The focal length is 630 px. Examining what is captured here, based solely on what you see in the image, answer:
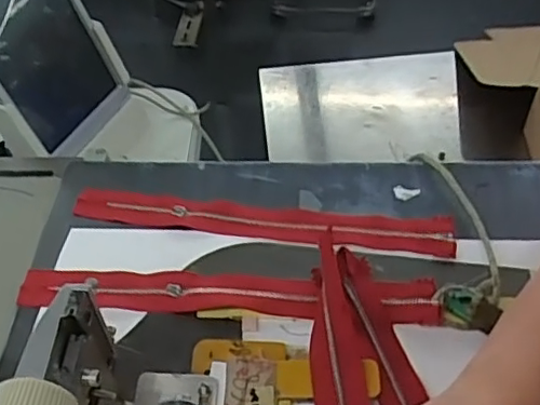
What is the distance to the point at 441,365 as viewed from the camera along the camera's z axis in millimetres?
417

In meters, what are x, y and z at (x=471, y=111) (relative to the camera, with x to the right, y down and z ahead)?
(0.276, -0.126, 0.899)

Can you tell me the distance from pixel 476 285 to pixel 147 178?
269mm

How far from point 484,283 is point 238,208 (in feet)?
0.61

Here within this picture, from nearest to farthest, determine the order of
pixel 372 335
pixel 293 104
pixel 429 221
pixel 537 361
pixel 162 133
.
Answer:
pixel 537 361 < pixel 372 335 < pixel 429 221 < pixel 162 133 < pixel 293 104

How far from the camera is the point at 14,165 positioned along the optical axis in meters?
0.56

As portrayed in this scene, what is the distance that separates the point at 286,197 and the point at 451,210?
0.412 feet

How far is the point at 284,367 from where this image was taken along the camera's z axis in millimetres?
399

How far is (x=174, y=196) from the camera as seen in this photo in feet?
1.67

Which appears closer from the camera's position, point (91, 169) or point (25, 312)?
point (25, 312)

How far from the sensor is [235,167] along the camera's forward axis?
0.53 meters

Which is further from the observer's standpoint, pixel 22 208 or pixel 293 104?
pixel 293 104

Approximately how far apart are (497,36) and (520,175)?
65.8 centimetres

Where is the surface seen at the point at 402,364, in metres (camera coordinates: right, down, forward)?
(0.082, 0.102, 0.403)

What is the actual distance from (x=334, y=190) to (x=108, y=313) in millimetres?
203

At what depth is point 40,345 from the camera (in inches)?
11.89

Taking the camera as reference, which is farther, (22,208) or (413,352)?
(22,208)

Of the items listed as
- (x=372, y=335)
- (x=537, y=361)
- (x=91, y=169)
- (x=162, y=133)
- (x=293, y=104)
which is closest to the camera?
(x=537, y=361)

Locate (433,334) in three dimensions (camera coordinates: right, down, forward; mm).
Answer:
(107, 87, 425)

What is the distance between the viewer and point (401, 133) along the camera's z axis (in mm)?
961

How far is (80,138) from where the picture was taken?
2.249 ft

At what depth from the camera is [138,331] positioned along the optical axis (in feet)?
1.39

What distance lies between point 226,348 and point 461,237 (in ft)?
0.63
